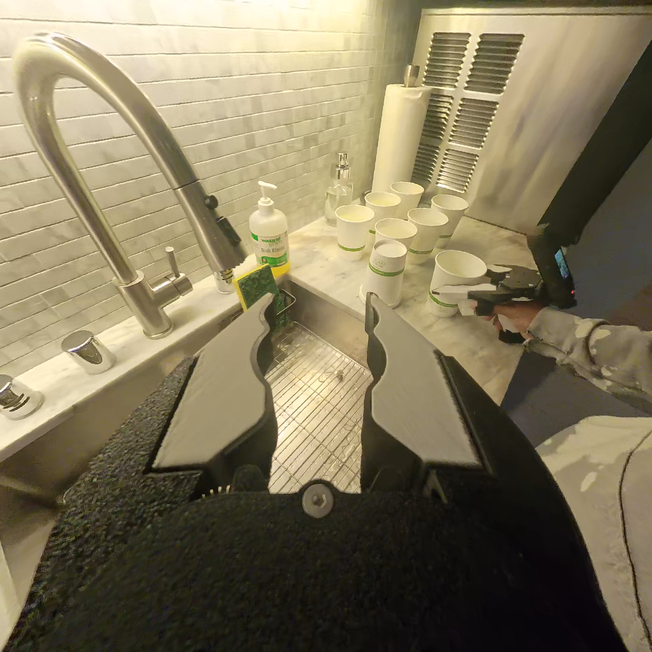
Report the depth value at the stainless steel sink at [331, 317]. -> 63.6 centimetres
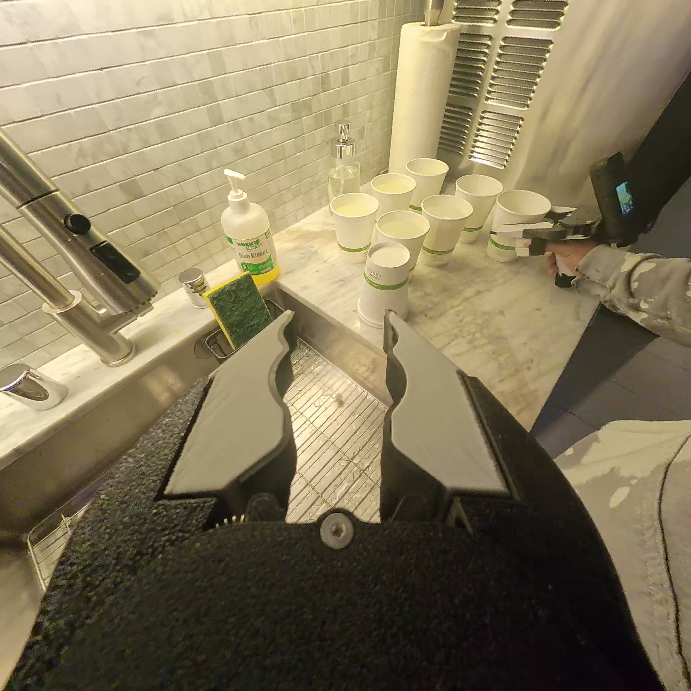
Report the depth value at the faucet at [75, 239]. -> 19.9 centimetres
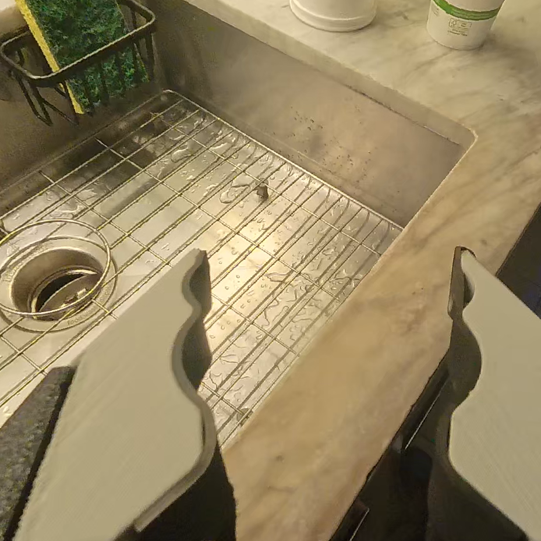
Report the depth value at the green-and-yellow sponge at [64, 9]. -> 50.6 centimetres
